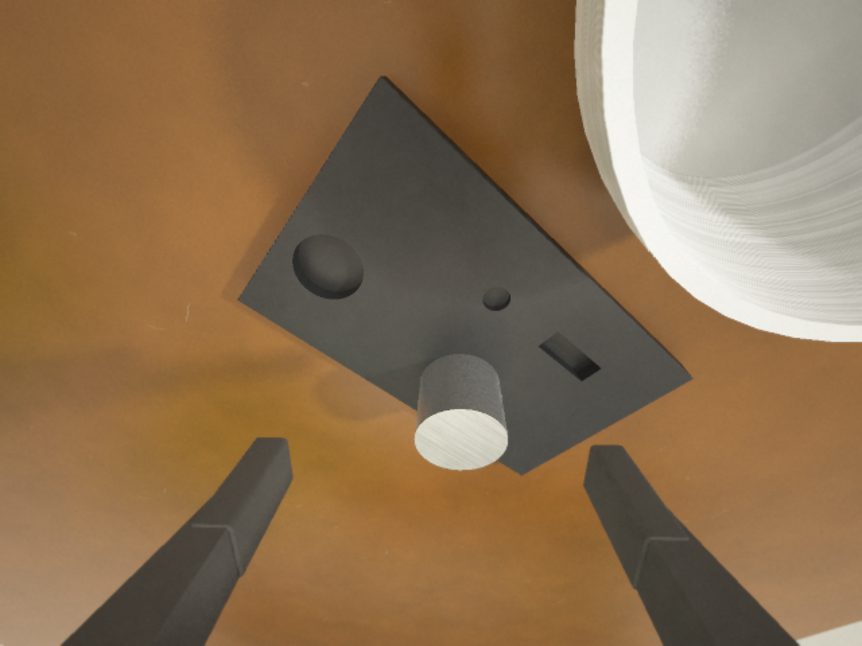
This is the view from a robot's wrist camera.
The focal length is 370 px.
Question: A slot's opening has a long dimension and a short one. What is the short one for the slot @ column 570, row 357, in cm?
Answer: 1.2 cm

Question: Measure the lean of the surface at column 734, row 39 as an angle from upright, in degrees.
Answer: 90 deg

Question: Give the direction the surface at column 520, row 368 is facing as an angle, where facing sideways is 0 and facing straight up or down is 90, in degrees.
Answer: 90 deg

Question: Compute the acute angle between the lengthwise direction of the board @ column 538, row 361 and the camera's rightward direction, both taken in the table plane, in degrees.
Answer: 40 deg

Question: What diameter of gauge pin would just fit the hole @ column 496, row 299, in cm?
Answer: 1.2 cm

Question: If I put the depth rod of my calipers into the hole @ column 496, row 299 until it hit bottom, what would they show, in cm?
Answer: 0.4 cm

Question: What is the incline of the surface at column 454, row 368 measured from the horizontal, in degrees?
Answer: 90 deg

